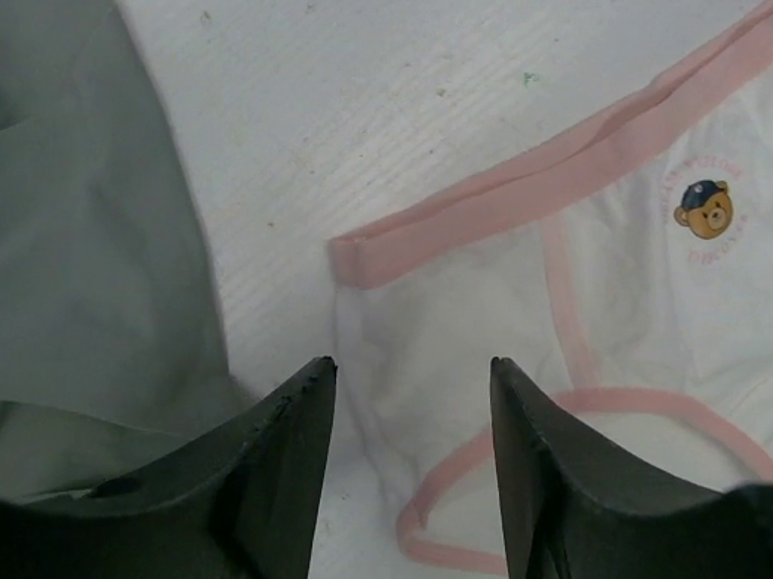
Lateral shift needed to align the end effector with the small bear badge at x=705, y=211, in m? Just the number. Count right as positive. +0.109
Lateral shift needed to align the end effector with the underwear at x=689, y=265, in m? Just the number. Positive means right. +0.102
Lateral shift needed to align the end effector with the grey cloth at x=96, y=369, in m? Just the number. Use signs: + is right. -0.093
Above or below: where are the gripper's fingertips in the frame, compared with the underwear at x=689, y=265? below
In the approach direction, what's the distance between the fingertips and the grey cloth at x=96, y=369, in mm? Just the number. 9
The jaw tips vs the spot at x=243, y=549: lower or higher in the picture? higher
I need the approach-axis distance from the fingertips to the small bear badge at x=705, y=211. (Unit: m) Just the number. 0.084
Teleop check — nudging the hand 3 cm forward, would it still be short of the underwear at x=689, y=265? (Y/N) Y
